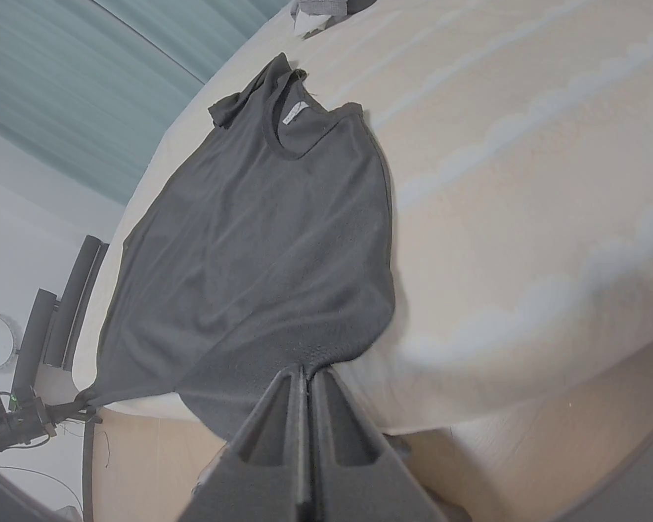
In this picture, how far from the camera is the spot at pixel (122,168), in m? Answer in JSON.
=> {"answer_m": 1.743}
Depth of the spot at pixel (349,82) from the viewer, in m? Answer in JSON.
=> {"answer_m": 0.210}
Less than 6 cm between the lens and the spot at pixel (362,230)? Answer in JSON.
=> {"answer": false}
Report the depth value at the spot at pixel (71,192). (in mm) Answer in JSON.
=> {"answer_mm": 1534}
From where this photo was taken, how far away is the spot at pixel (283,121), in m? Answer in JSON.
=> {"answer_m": 0.246}
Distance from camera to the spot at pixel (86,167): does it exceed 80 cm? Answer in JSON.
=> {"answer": true}
